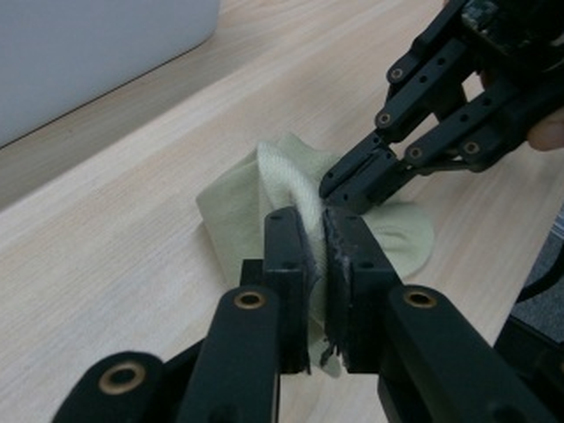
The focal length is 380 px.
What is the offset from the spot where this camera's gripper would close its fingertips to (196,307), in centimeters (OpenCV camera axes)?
(-4.7, 3.6, 5.4)

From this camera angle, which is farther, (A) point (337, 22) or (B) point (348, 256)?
(A) point (337, 22)

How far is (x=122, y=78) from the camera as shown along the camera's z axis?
21.5 cm

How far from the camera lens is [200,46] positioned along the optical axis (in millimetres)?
254

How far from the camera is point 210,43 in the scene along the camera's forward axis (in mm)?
258

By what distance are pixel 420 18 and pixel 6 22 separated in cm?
31.2

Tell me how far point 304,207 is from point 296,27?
8.68 inches

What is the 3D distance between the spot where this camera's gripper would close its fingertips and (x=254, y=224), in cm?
4.1

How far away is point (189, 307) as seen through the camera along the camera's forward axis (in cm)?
16.6

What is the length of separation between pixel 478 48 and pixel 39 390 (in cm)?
21.8

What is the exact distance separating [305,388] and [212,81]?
0.601 feet

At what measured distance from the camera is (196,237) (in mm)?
183

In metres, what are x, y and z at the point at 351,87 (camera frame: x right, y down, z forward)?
(0.048, -0.086, 0.264)

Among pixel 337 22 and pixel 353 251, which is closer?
pixel 353 251

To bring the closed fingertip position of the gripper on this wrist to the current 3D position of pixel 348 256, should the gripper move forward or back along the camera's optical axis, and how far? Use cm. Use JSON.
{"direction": "back", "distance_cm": 3.2}

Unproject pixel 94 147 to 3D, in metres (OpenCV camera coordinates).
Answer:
(-0.098, -0.034, 0.198)

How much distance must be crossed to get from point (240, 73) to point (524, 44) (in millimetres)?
162

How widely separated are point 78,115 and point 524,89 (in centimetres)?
21.2

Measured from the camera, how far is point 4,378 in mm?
140

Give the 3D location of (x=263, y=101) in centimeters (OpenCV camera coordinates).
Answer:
(-1.2, -6.9, 24.0)

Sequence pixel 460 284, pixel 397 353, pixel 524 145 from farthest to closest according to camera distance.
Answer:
pixel 524 145 → pixel 460 284 → pixel 397 353

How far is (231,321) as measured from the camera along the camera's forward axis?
0.064 meters

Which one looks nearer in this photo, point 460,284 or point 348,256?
point 348,256

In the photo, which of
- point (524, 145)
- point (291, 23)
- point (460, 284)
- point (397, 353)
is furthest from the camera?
point (291, 23)

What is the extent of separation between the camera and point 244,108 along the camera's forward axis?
0.766ft

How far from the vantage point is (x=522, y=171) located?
0.824ft

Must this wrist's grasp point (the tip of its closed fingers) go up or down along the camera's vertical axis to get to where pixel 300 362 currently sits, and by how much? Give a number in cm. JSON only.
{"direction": "down", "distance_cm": 2.5}
